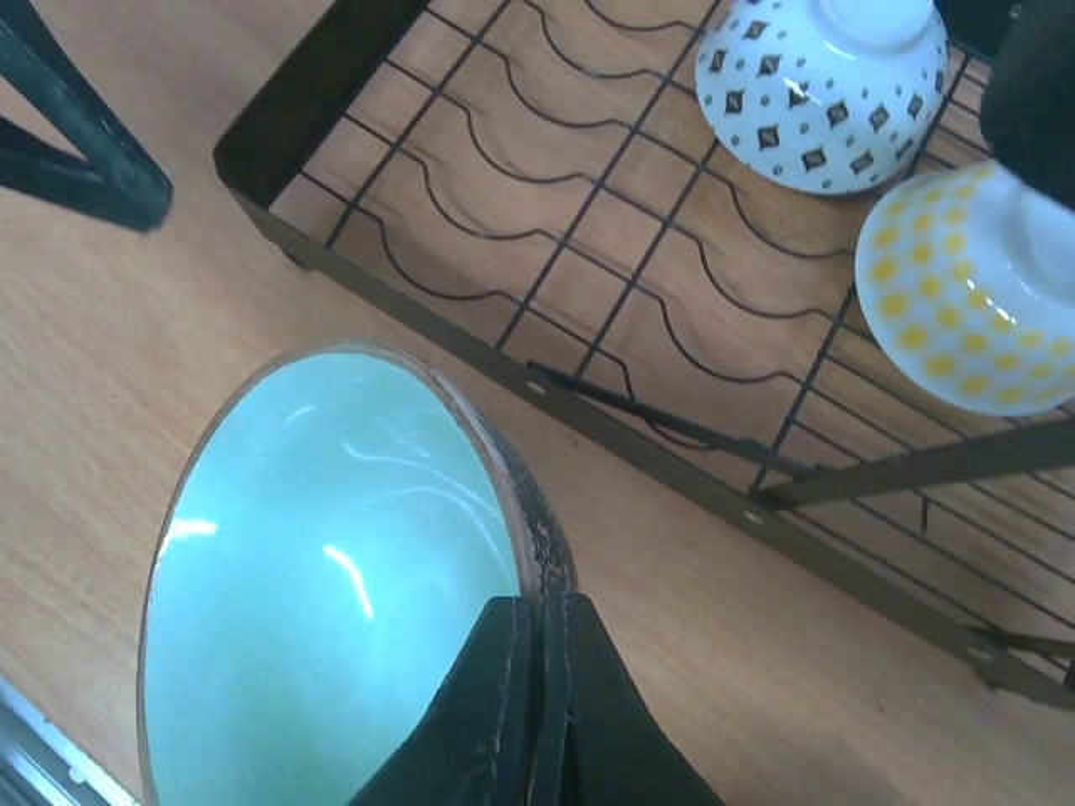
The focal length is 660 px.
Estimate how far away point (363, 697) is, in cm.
15.5
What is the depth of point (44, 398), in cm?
29.4
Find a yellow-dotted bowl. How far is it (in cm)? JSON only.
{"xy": [966, 303], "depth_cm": 26.2}
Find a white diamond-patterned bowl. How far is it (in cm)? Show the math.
Pixel: (820, 84)
Endpoints: (697, 98), (943, 98)
Apparent size = 943 - 697 = 246 px
True size ~ 10.7 cm
Distance from the camera = focal length * true size / apparent size = 660 * 10.7 / 246 = 28.7 cm
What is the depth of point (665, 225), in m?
0.328
